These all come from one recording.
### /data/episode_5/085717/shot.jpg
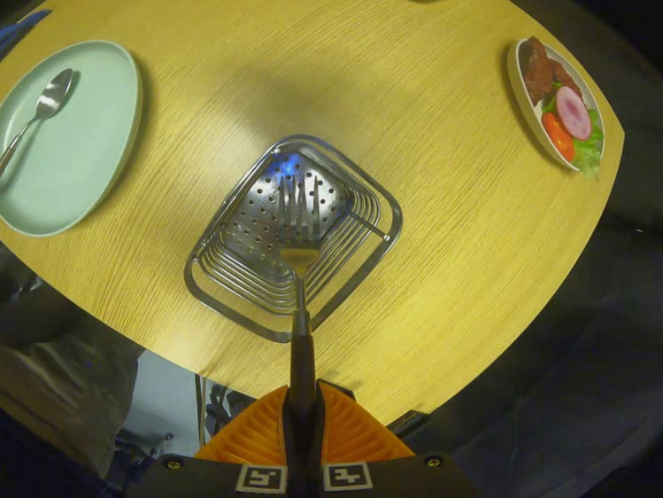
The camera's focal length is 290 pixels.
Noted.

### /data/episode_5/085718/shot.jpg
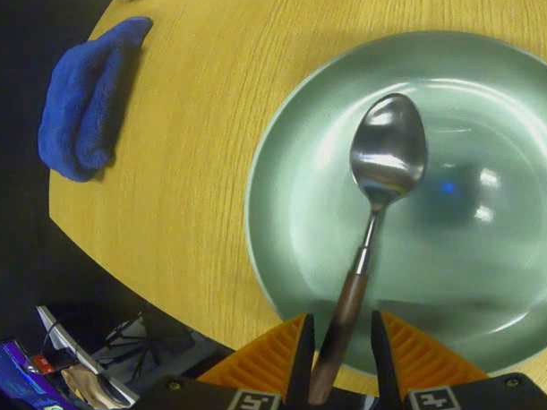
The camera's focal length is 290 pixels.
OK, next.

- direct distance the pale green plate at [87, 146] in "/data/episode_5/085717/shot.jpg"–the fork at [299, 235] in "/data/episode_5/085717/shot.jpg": 8.2 inches
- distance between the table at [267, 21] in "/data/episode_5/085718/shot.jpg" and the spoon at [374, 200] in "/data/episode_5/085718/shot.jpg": 6.7 inches
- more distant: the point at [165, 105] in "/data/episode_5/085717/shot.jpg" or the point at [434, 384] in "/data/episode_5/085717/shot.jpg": the point at [434, 384] in "/data/episode_5/085717/shot.jpg"
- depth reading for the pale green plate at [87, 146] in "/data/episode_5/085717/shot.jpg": 6.4 inches
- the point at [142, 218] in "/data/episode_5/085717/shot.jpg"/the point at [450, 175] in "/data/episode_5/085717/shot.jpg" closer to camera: the point at [142, 218] in "/data/episode_5/085717/shot.jpg"
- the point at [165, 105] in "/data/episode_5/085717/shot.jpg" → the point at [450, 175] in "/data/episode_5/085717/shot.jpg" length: 9.7 inches
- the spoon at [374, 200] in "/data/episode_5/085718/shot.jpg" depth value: 5.7 inches
